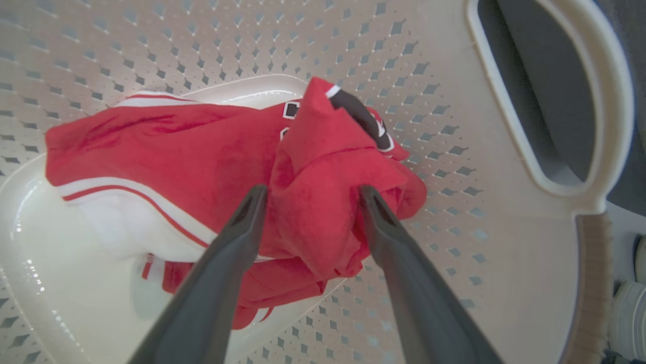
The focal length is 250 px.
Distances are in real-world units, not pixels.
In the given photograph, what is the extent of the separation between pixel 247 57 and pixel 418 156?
0.127 metres

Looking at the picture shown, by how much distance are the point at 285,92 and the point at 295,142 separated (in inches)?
4.77

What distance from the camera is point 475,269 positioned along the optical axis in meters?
0.134

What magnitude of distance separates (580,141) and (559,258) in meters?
0.051

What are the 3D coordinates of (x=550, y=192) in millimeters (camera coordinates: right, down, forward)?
(100, 8, 104)

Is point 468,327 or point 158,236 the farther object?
point 158,236

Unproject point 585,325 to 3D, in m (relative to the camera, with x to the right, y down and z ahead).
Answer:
(0.106, 0.061, 0.092)

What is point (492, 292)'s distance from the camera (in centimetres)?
12.2

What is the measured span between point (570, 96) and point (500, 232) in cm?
6.9

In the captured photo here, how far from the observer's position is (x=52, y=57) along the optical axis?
0.098 metres

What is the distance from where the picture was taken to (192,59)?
14.3 cm

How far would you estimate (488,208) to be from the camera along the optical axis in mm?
129

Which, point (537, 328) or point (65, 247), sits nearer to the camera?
point (537, 328)

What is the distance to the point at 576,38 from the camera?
8.0 cm

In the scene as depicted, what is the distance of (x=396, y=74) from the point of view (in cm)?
14.0

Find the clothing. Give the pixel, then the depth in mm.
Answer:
(323, 202), 88 mm

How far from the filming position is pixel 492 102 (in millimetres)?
110
